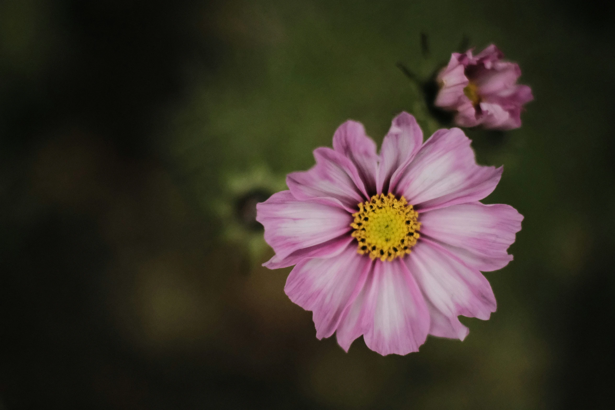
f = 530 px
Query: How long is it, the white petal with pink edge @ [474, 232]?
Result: About 0.025 m.
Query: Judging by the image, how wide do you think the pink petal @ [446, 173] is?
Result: About 0.019 m.
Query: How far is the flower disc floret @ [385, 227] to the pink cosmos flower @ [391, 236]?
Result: About 0.003 m.
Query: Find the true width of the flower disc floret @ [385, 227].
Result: About 0.017 m.
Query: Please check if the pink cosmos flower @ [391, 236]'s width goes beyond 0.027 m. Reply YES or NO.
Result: YES.
